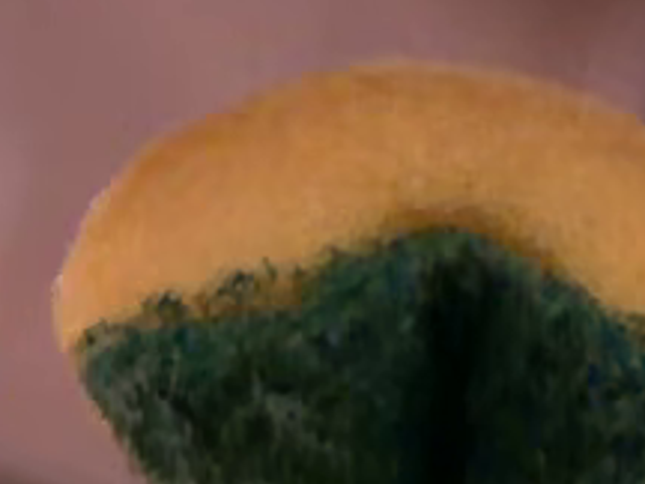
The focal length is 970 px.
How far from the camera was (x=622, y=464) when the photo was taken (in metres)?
0.06

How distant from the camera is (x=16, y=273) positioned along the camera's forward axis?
0.23m

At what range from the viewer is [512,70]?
193mm

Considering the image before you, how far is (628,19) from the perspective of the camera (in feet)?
0.61

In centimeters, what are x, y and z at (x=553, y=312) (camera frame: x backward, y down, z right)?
(-5.9, 0.4, 1.4)

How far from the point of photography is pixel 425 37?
0.635ft

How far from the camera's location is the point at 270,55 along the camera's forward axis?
7.84 inches

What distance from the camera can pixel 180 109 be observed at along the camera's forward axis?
206 millimetres

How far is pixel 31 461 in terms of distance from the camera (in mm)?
244

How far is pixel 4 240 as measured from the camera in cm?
22.3
